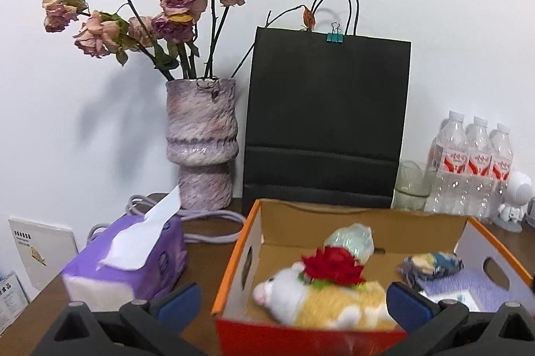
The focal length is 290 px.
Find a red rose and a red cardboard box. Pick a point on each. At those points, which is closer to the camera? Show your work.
Red rose: at (334, 265), depth: about 24.7 cm
Red cardboard box: at (280, 231), depth: about 42.0 cm
Depths: 24.7 < 42.0
Closer: red rose
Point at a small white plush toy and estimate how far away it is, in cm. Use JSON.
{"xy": [297, 304], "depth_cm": 23.6}
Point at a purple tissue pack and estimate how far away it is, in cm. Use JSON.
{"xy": [105, 288], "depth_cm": 22.6}
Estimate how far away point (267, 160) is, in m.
0.470
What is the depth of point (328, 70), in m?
0.419
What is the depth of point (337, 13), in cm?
46.0
